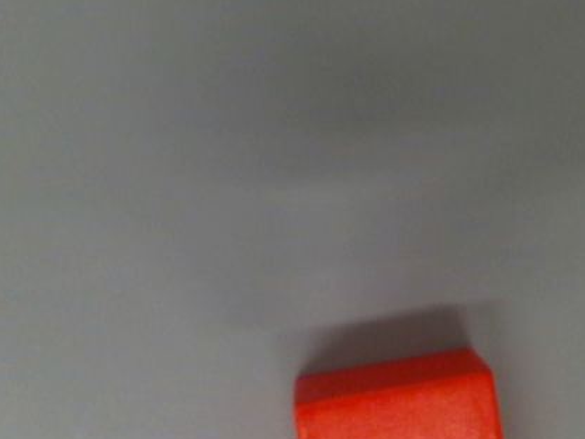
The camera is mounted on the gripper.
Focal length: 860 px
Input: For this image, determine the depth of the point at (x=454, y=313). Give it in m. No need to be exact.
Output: 0.21 m
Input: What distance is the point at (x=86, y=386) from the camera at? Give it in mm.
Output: 208 mm
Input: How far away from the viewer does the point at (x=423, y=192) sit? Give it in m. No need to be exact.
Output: 0.20 m
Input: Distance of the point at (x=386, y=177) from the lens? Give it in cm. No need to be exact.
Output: 20 cm
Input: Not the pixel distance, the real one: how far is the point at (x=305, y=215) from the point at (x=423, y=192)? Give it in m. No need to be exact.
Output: 0.03 m
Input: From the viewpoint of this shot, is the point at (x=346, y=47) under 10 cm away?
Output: no
